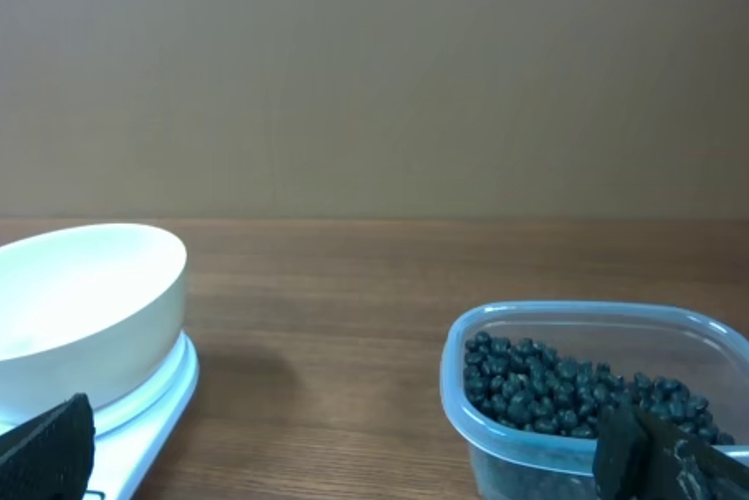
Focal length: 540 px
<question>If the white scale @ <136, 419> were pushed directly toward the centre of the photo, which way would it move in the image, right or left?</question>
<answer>right</answer>
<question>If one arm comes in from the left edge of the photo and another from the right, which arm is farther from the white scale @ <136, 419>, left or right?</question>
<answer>right</answer>
